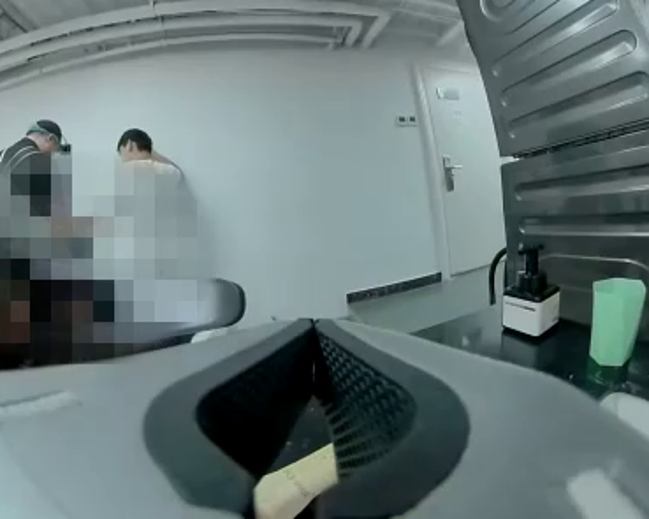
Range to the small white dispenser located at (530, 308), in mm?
~335 mm
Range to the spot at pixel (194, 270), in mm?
~1860 mm
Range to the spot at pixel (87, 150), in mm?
~1536 mm
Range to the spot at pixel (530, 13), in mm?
~370 mm
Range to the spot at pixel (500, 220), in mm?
~2377 mm
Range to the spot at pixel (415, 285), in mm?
~2262 mm
